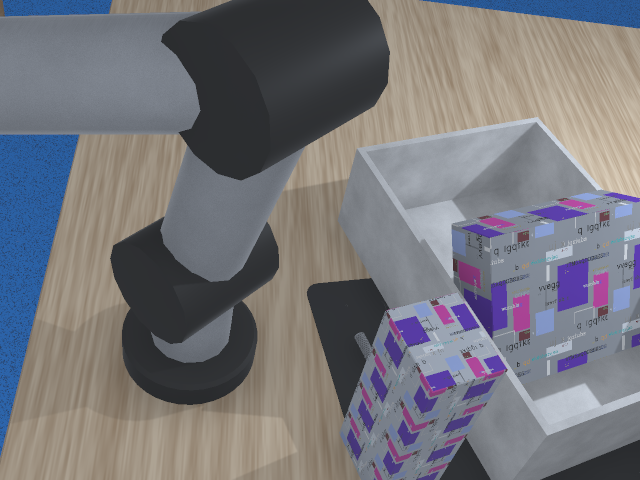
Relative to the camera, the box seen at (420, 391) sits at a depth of 59.5 cm.
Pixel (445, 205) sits 101.9 cm from the camera.
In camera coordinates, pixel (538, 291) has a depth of 78.0 cm.
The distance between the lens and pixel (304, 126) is 47.2 cm.
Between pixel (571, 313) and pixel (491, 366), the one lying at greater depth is pixel (571, 313).
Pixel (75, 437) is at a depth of 72.3 cm.
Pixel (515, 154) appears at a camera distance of 101.2 cm.
